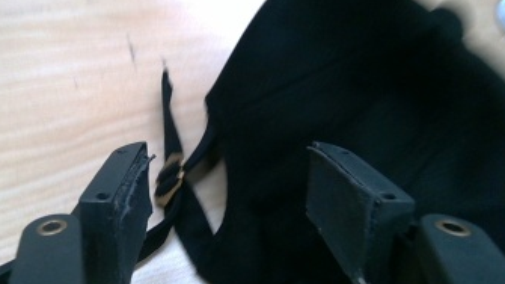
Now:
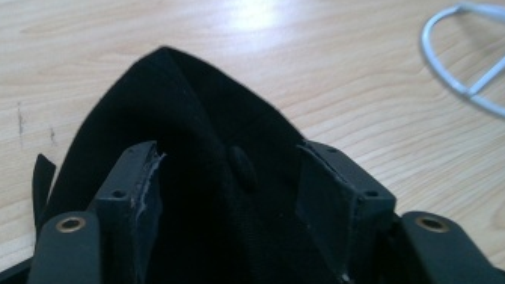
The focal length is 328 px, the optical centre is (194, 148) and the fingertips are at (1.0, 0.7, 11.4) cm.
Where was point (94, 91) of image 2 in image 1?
[198, 29]
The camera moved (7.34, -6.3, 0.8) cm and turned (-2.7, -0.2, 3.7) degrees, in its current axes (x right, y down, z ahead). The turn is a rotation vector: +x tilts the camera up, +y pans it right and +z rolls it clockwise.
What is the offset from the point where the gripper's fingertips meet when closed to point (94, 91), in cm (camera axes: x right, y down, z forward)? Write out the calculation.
Match in image 1: (198, 29)
Lens distortion: small
Corrected for the turn = (198, 29) rotated by (2.7, 0.2, -3.7) degrees = (191, 11)
Disparity in x = 191 − 94 = 97 px
Pixels from centre = 191 − 194 = -3 px
Depth = (focal length × move right − pixels from centre × move ahead) / disparity = (328 × 7.34 − (-3) × 0.8) / 97 = (2407.52 − (-2.4)) / 97 = 2409.92 / 97 = 24.8 cm
Right of the camera = (x − centre x) × depth / focal length = (94 − 194) × 24.8 / 328 = -7.6 cm
Down from the camera = (y − centre y) × depth / focal length = (91 − 148) × 24.8 / 328 = -4.3 cm
From the fingertips = (right, down, depth) − fingertips = (-7.6, -4.3, 24.8) − (1.0, 0.7, 11.4) = (-8.6, -5.0, 13.4) cm
Between the fingers? no
